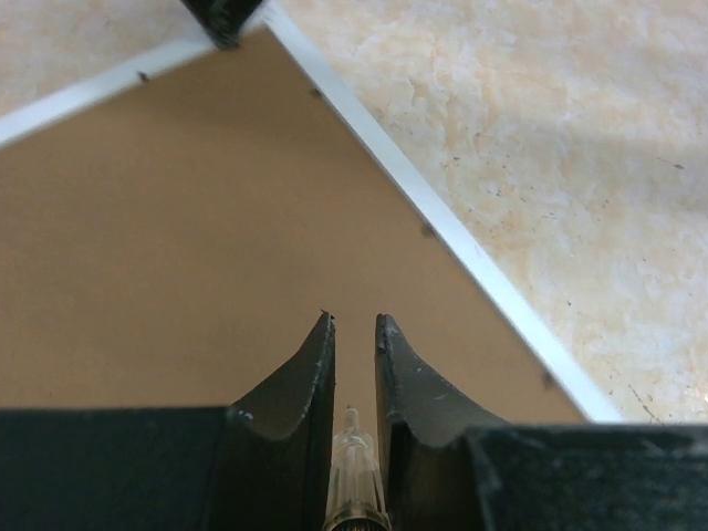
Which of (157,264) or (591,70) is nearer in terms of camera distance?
(157,264)

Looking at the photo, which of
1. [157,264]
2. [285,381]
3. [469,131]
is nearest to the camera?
[285,381]

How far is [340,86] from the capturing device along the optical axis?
37.2 centimetres

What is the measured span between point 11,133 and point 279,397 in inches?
13.94

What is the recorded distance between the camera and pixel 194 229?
1.036ft

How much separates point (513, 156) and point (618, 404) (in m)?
0.190

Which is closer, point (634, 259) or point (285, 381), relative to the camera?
point (285, 381)

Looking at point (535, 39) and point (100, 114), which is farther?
point (535, 39)

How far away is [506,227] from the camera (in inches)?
13.55

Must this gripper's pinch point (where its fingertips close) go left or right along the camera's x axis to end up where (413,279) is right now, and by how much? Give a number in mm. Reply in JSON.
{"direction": "right", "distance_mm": 38}

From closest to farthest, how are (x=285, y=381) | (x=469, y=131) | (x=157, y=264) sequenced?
(x=285, y=381) < (x=157, y=264) < (x=469, y=131)

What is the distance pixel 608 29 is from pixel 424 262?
29.0cm

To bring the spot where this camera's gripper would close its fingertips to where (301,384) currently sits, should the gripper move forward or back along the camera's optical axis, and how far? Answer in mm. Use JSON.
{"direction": "back", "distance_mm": 56}

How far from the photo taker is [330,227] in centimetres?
33.0

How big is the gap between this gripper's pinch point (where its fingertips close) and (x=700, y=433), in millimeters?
118

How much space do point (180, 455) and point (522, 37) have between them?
45.7cm

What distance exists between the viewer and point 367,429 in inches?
11.28

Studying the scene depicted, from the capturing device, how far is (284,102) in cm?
36.3

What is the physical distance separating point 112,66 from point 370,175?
21.2 cm

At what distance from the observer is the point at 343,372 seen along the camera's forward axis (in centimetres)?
29.4

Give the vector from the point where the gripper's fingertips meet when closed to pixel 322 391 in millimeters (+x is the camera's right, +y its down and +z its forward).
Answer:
(-8, 6, -53)

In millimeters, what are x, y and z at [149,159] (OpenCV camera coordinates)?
(-143, -74, 336)

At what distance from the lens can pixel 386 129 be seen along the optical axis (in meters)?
0.362

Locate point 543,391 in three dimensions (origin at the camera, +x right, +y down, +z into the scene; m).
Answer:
(0.122, 0.081, 0.304)

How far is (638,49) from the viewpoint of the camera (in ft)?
1.362

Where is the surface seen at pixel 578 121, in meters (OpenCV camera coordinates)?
(0.181, -0.117, 0.382)

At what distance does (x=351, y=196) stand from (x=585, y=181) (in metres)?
0.182
